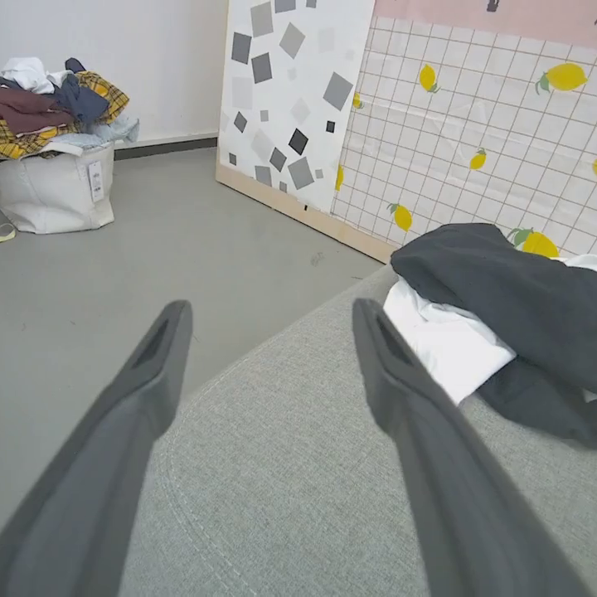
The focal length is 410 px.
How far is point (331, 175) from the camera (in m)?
1.265
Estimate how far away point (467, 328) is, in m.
0.314
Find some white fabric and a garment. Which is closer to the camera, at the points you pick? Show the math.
White fabric: pixel (37, 187), depth ≈ 112.3 cm
Garment: pixel (594, 342), depth ≈ 27.1 cm
Depths: 27.1 < 112.3
Closer to the camera: garment
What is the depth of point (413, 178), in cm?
108.8
